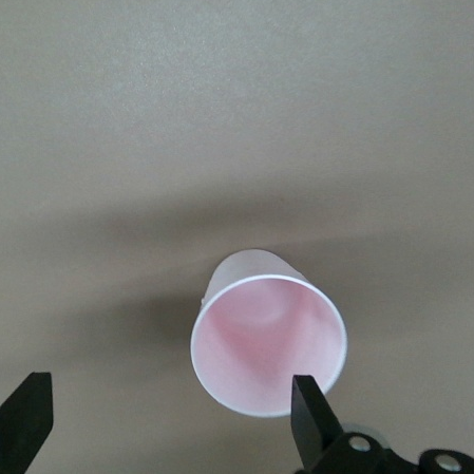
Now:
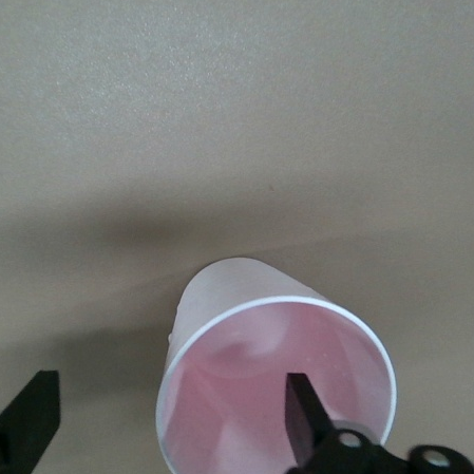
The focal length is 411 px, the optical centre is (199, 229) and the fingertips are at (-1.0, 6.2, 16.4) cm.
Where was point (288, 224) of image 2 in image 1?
[297, 224]
